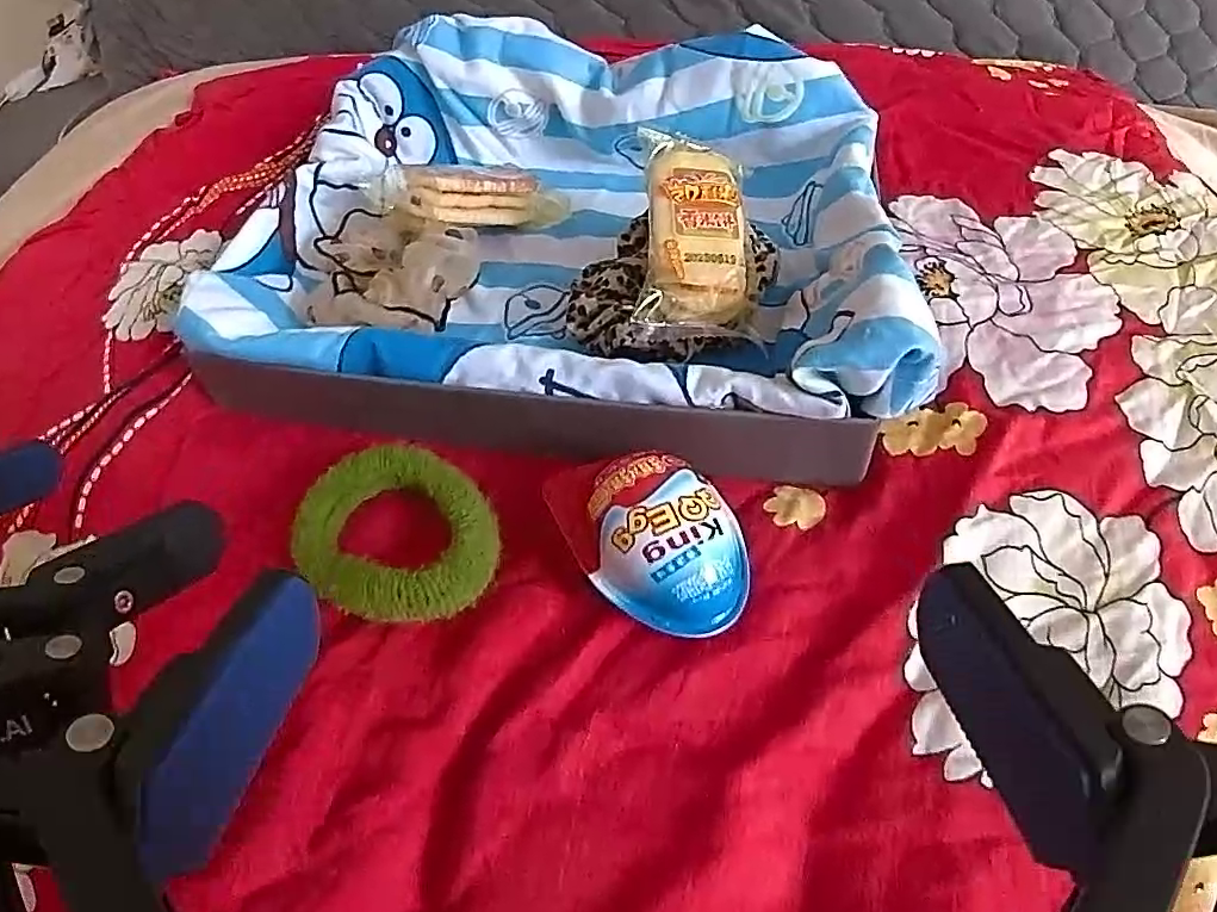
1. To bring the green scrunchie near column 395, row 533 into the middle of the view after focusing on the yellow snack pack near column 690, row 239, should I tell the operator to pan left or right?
left
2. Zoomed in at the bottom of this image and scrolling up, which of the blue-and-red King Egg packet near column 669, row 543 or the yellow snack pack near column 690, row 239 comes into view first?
the blue-and-red King Egg packet
